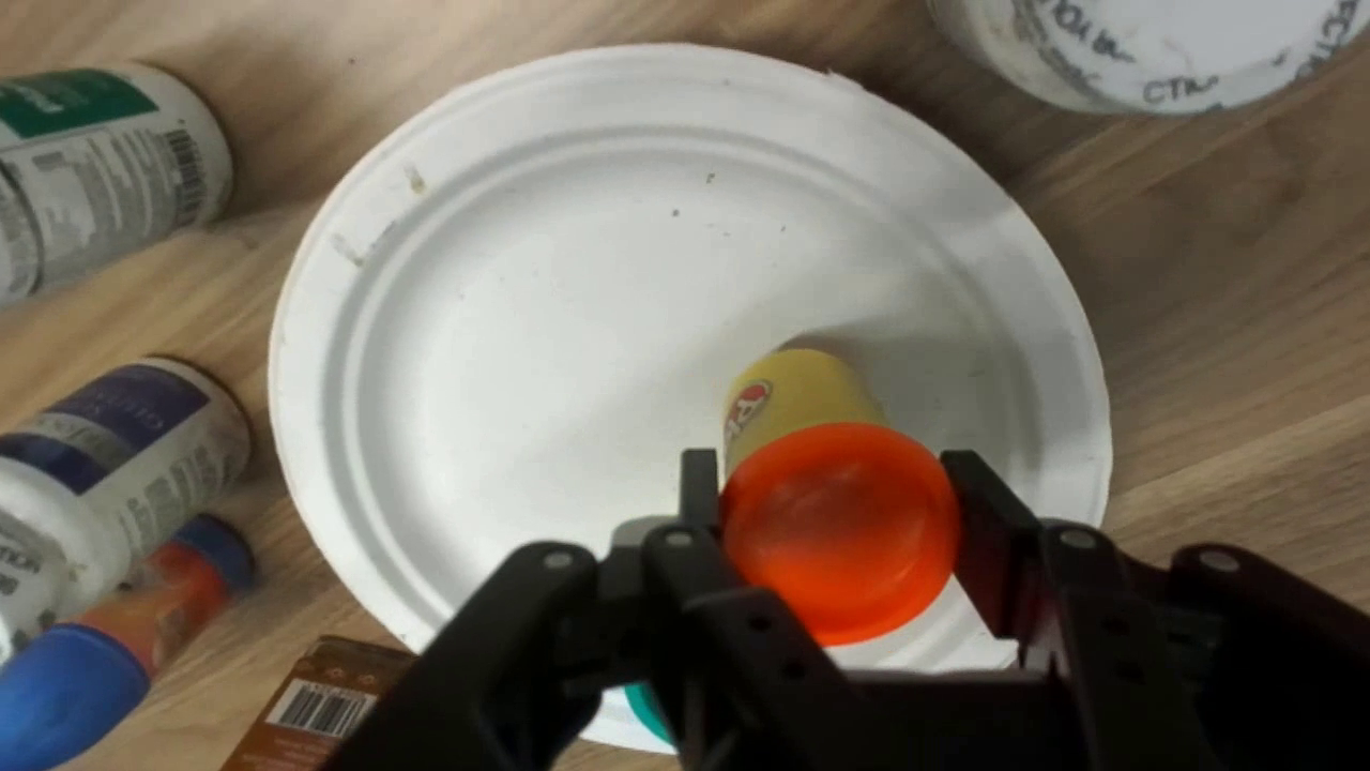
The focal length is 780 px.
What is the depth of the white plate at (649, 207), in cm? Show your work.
Real size ≈ 19.3 cm
Edges: (271, 393), (1048, 248)
Apparent size = √((1048 - 271)² + (393 - 248)²) = 790 px
Distance = focal length · real size / apparent size = 780 · 19.3 / 790 = 19.1 cm
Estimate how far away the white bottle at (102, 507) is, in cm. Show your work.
Real size ≈ 4.5 cm
Edges: (43, 413), (137, 562)
Apparent size = √((137 - 43)² + (562 - 413)²) = 176 px
Distance = focal length · real size / apparent size = 780 · 4.5 / 176 = 19.9 cm
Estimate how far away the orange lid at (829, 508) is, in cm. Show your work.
Real size ≈ 4.5 cm
Edges: (760, 448), (934, 598)
Apparent size = √((934 - 760)² + (598 - 448)²) = 230 px
Distance = focal length · real size / apparent size = 780 · 4.5 / 230 = 15.3 cm
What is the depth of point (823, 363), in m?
0.190
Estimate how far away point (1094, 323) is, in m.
0.193
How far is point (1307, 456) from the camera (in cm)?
20.3
